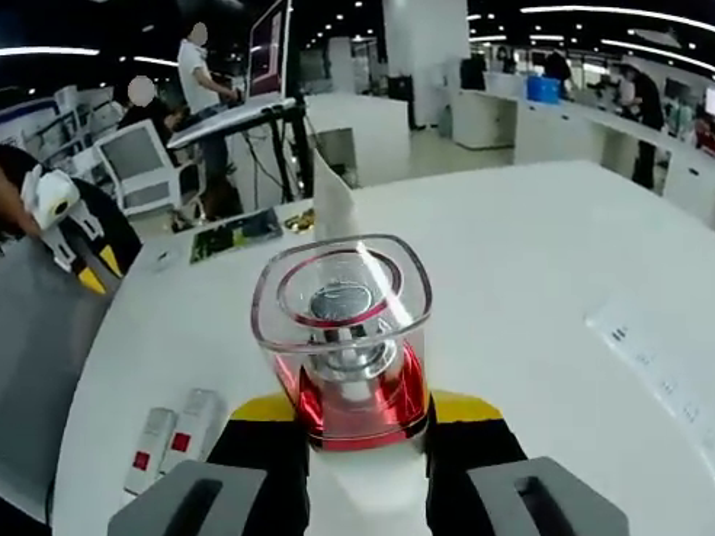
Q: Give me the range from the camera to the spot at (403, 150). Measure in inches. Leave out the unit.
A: 79.3
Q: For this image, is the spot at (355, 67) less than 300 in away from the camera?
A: yes
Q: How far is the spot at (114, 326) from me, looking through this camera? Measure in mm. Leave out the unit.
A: 316
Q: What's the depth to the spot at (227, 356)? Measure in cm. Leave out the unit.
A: 27.4
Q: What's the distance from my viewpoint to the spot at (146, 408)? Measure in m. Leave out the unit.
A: 0.219
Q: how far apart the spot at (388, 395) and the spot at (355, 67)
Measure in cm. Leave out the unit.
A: 537.3
